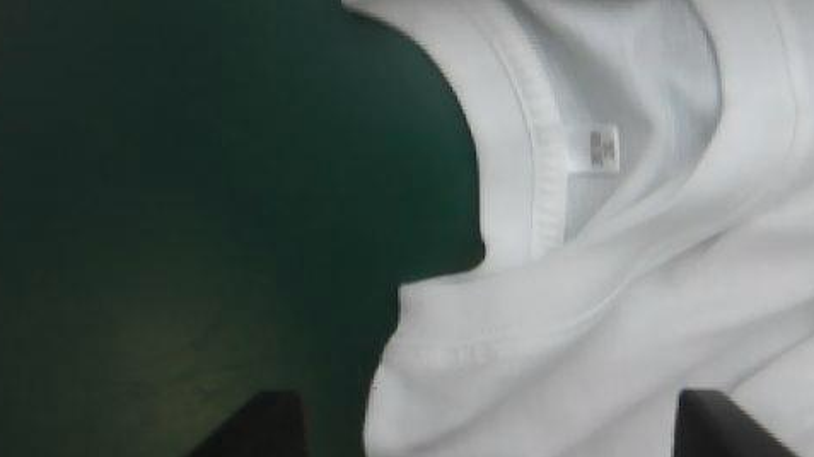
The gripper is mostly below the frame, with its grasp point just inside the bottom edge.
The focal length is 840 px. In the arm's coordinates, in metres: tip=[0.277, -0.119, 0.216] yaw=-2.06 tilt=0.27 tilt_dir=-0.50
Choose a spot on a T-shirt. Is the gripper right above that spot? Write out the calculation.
T-shirt: at (743, 80)
Going straight down, the gripper lands at: (491, 296)
Offset right in the image ~ 0.075 m
Offset up in the image ~ 0.060 m
Image right, in the arm's axes = (cos(yaw), sin(yaw)) = (cos(-2.06), sin(-2.06)) = (-0.470, -0.883)
Image up, in the arm's axes = (-sin(yaw), cos(yaw)) = (0.883, -0.470)
Move = offset right * image right + offset up * image up = 0.075 * (-0.470, -0.883) + 0.060 * (0.883, -0.470) = (0.018, -0.094) m
Goal = tip + move = (0.277, -0.119) + (0.018, -0.094) = (0.295, -0.213) m
Distance to move = sqrt(0.018**2 + (-0.094)**2) = 0.096 m
Lined up (within 0.02 m)? 0.096 >= 0.02, so no
